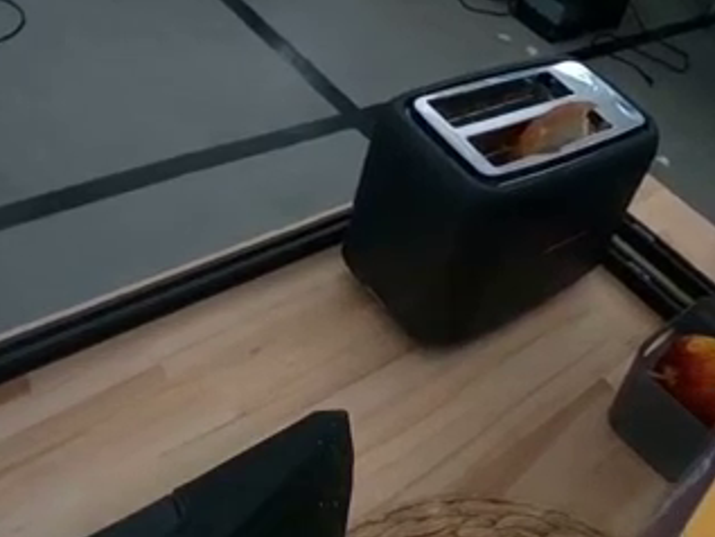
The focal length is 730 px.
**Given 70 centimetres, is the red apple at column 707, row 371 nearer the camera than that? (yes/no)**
Yes

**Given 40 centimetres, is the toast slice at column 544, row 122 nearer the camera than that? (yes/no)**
No

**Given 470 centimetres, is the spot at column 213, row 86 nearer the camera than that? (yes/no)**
Yes

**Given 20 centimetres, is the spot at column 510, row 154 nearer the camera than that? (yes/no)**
No

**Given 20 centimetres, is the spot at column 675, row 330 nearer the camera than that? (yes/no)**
No

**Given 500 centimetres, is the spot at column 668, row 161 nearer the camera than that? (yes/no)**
Yes

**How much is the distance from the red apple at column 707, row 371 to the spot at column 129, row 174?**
173.4 centimetres

